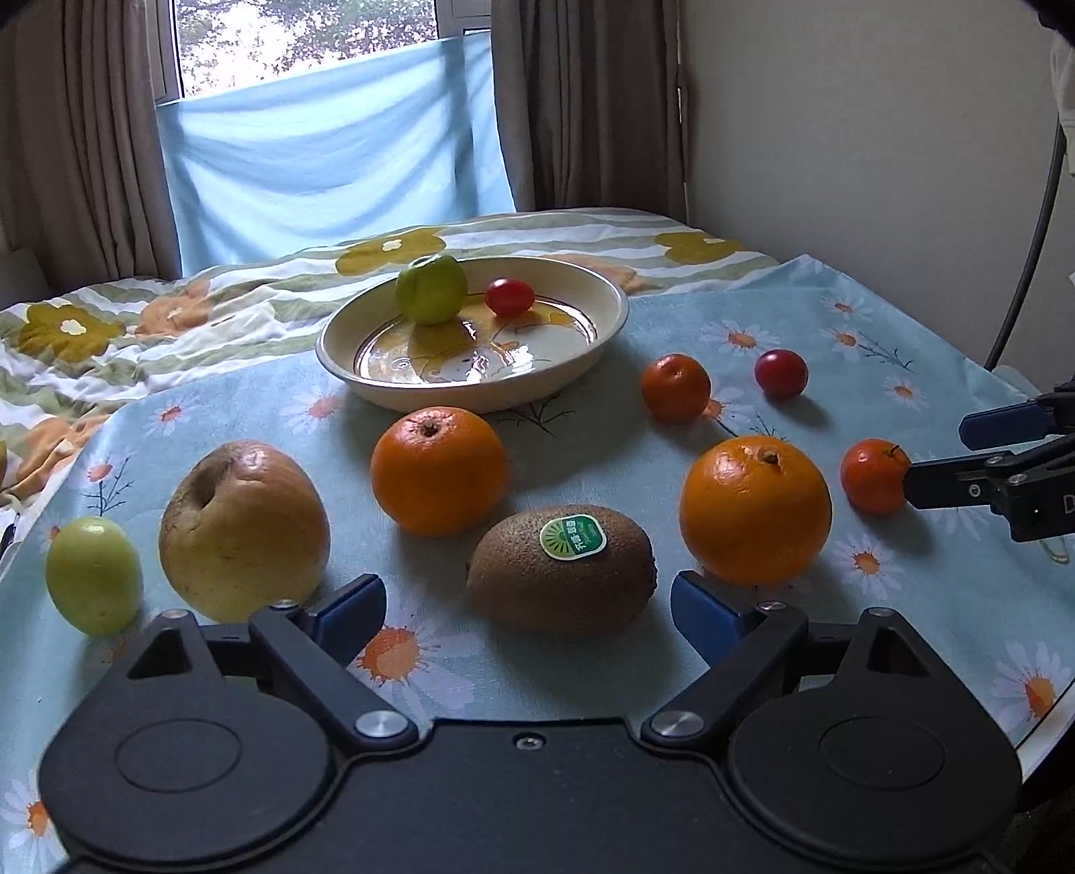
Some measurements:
Suppose a calibration error shifted a marker from the yellow apple at pixel (244, 530) to the cherry tomato at pixel (509, 296). In which direction is the shift, left or right?
Options: right | left
=> right
When a scanner sweeps this picture from top to bottom, does it reach the cherry tomato at pixel (509, 296) later than the kiwi at pixel (562, 579)?
Options: no | yes
=> no
If the kiwi at pixel (562, 579) and the yellow apple at pixel (244, 530) were packed into a tray keeping their left-to-right order from the photo, which end would the yellow apple at pixel (244, 530) go in, left or right?
Options: right | left
=> left
Moving at the same steady speed straight from the camera, which could the gripper reach last, the yellow apple at pixel (244, 530) or the green fruit at pixel (431, 290)?
Options: the yellow apple | the green fruit
=> the green fruit
